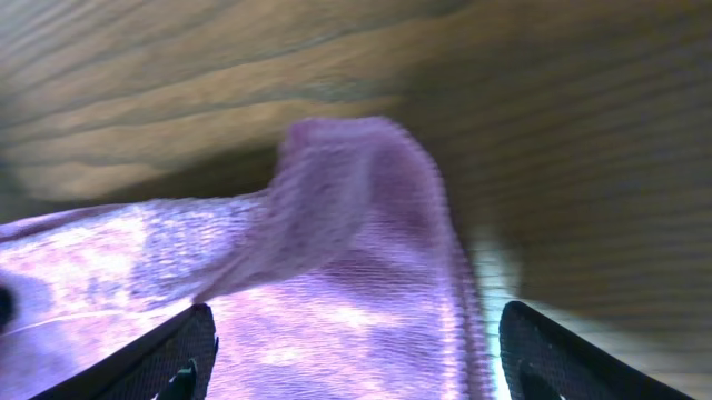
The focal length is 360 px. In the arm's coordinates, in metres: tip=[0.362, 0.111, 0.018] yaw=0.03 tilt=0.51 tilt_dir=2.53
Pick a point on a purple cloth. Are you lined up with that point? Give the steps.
Purple cloth: pixel (323, 262)
Going straight down, the gripper lands at: (384, 295)
Error right in the picture: about -0.023 m
Error up in the picture: about 0.008 m
Picture right, in the arm's axes = (cos(yaw), sin(yaw)) = (cos(0.03), sin(0.03)) = (1.000, 0.030)
Picture up, in the arm's axes = (-sin(yaw), cos(yaw)) = (-0.030, 1.000)
Move = error right * picture right + error up * picture up = -0.023 * (1.000, 0.030) + 0.008 * (-0.030, 1.000) = (-0.023, 0.007) m
Target = tip + move = (0.362, 0.111) + (-0.023, 0.007) = (0.339, 0.118) m
Length of the move = sqrt((-0.023)^2 + 0.007^2) = 0.024 m
Lined up (within 0.02 m)? 0.024 >= 0.02, so no
